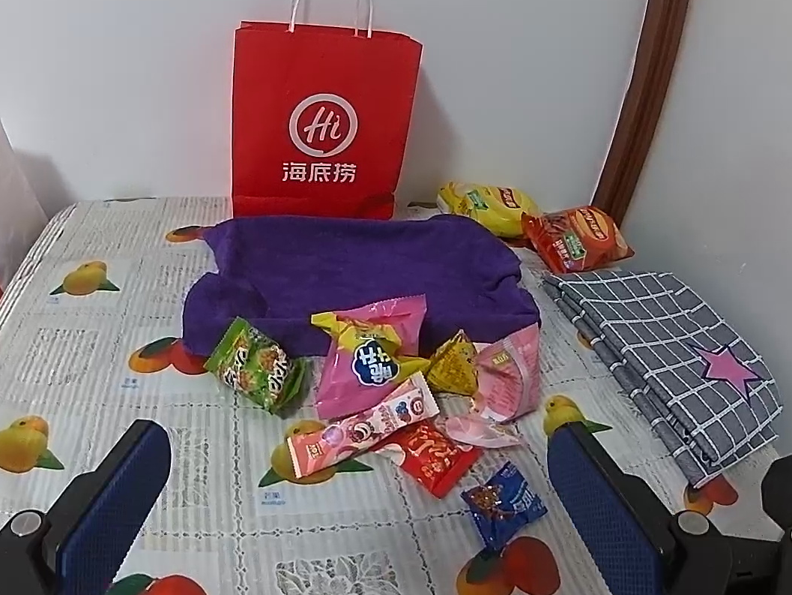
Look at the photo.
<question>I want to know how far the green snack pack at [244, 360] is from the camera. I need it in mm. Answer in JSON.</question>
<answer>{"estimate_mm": 363}</answer>
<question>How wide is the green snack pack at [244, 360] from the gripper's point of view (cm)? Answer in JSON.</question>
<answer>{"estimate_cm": 5.0}</answer>
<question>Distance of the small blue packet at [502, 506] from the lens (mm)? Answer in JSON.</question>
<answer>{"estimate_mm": 303}</answer>
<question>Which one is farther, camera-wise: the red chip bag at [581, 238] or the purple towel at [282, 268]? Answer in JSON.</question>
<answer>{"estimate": "red chip bag"}</answer>
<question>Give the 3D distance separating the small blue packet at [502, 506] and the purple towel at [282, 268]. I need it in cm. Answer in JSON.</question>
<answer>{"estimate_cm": 35.9}</answer>
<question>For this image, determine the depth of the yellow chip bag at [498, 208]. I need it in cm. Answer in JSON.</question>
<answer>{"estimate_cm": 68.4}</answer>
